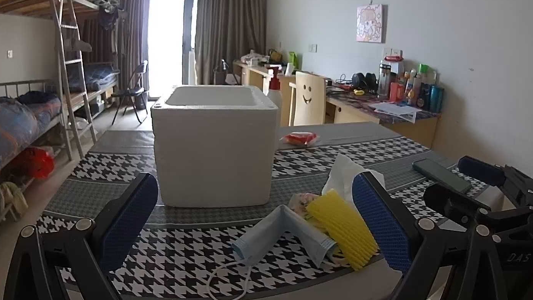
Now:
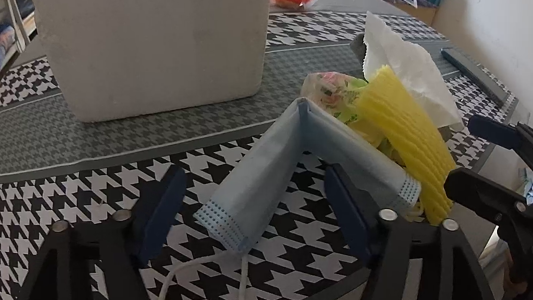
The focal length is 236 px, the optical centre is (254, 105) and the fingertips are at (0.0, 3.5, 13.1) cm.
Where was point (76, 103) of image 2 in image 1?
[167, 195]
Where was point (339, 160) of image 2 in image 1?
[298, 232]
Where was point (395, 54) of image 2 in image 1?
[348, 180]
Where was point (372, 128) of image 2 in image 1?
[317, 220]
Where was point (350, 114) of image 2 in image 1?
[310, 214]
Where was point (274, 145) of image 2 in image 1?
[267, 222]
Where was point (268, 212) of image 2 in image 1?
[263, 252]
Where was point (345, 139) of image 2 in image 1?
[301, 224]
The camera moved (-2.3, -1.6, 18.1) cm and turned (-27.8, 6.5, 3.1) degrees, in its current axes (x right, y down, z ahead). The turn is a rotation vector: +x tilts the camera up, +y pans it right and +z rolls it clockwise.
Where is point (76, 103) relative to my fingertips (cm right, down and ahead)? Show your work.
Match in image 1: (167, 195)
Lens distortion: too large to triangulate
Estimated depth ≈ 14.9 cm
Right of the camera ≈ -14.2 cm
Down from the camera ≈ -0.1 cm
Offset = (right, down, depth) - fingertips = (-14.2, -0.1, 14.9) - (0.0, 3.5, 13.1) = (-14.2, -3.6, 1.8) cm
Between the fingers? no
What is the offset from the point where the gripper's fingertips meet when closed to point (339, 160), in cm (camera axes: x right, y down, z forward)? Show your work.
Match in image 1: (298, 232)
Lens distortion: significant, but it mostly cancels in the depth
Without the rotation = (298, 232) rotated by (27.8, -6.5, -3.1) degrees = (270, 105)
Shift in x = 270 - 339 = -69 px
Pixels from centre = 270 - 254 = 16 px
Depth = (focal length · move right - pixels from centre · move ahead) / shift = (236 · (-2.3) - 16 · 18.1) / (-69) = (-542.8 - 289.6) / (-69) = -832.4 / (-69) = 12.1 cm
Right of the camera ≈ 4.7 cm
Down from the camera ≈ 3.0 cm
Offset = (right, down, depth) - fingertips = (4.7, 3.0, 12.1) - (0.0, 3.5, 13.1) = (4.7, -0.5, -1.0) cm
Between the fingers? maybe
